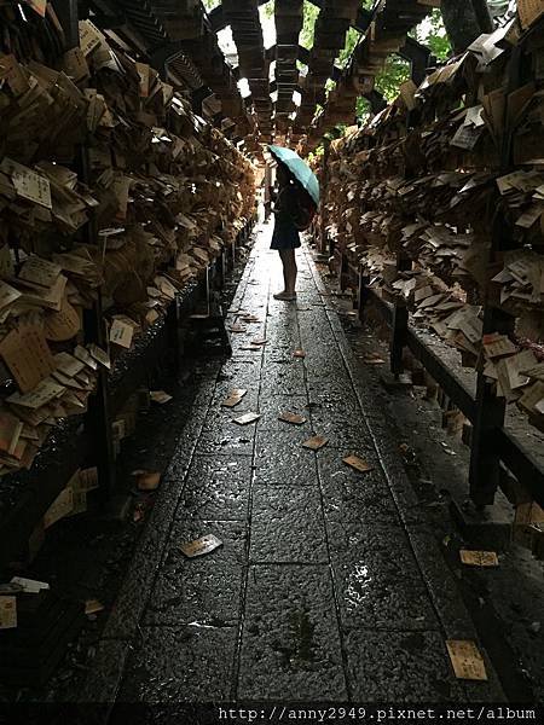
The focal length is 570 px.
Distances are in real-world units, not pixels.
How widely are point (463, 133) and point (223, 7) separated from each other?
233cm

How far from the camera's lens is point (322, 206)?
1514cm

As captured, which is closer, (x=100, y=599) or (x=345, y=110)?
(x=100, y=599)

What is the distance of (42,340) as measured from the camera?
6.59ft

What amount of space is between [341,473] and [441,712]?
173cm

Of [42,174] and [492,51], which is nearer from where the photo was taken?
[42,174]

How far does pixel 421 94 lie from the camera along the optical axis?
4.03m

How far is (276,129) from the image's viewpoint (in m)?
14.9

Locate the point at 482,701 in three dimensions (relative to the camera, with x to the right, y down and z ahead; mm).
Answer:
(721, 1160, 1933)

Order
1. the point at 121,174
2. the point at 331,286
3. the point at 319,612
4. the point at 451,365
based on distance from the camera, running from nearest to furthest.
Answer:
the point at 319,612, the point at 121,174, the point at 451,365, the point at 331,286

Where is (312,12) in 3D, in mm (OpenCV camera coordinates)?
(1009, -8723, 14086)

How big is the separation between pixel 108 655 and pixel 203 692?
1.33ft

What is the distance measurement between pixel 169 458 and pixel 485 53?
2.88 metres

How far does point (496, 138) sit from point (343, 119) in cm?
719

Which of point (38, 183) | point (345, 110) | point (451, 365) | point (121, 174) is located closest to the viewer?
point (38, 183)

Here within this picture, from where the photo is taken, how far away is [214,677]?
6.57 ft

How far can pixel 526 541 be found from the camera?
251cm

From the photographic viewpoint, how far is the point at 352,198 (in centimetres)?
778

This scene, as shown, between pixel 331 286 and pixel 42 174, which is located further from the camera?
pixel 331 286

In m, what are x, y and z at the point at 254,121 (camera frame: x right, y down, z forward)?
(-0.38, -5.17, 12.12)

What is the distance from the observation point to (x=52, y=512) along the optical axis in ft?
8.20

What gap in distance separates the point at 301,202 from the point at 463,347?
6665mm

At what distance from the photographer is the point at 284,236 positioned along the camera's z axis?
883 cm
